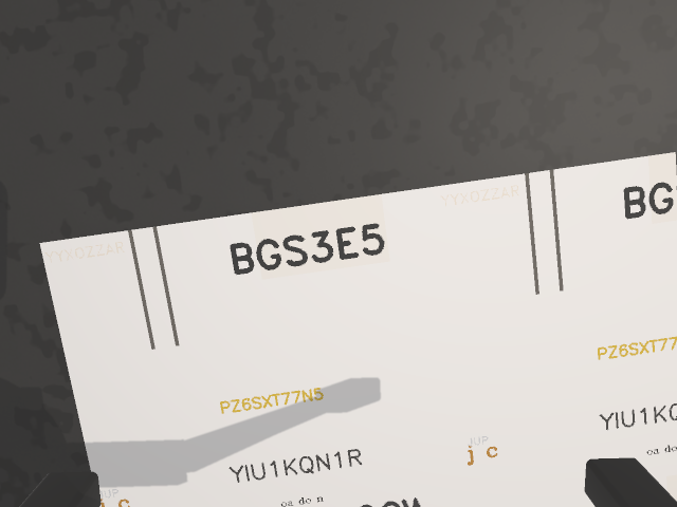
So how far away from us is point [181, 340] in this picture?
[1] 199 millimeters [2] 127 millimeters
[1]
Estimate the distance from the camera to point [593, 450].
[1] 128 millimeters [2] 208 millimeters [3] 79 millimeters
[2]
distance camera point [460, 490]
[1] 463 millimeters [2] 210 millimeters [3] 312 millimeters [4] 688 millimeters
[2]
How far away from the viewer does point [263, 299] sit?
[1] 197 millimeters [2] 328 millimeters
[1]
Could you estimate how far point [364, 394] is from the camera?
[1] 203 millimeters [2] 109 millimeters
[1]
Depth to point [374, 298], please.
[1] 198 millimeters [2] 94 millimeters
[1]
If I'm looking through this camera, how far away is point [548, 420]?
[1] 118 millimeters [2] 206 millimeters [3] 360 millimeters [4] 629 millimeters
[2]
